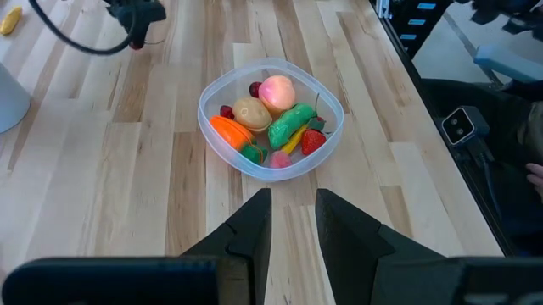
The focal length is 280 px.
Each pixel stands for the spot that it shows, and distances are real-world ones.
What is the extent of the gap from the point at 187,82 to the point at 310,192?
0.256 meters

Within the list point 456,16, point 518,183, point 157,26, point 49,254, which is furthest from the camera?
point 456,16

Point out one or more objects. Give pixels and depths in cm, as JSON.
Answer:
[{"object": "orange carrot", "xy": [230, 133], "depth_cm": 33.8}]

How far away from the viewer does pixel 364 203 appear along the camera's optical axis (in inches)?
14.03

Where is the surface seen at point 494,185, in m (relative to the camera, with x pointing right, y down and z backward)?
(0.306, 0.042, -0.377)

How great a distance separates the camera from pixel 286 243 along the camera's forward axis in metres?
0.316

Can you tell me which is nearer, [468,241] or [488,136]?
[468,241]

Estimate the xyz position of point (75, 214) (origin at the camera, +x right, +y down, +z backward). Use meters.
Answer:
(-0.221, 0.066, -0.303)

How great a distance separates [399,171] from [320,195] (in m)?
0.334

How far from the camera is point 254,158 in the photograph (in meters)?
0.340

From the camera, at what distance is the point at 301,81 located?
0.430m

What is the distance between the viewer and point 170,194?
329mm

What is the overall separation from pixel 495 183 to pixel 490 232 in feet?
0.229

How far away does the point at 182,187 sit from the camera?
1.102ft

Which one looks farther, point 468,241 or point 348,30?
point 348,30

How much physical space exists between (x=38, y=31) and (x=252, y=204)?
569 millimetres

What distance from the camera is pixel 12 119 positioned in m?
0.346

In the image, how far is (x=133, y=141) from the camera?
0.361m
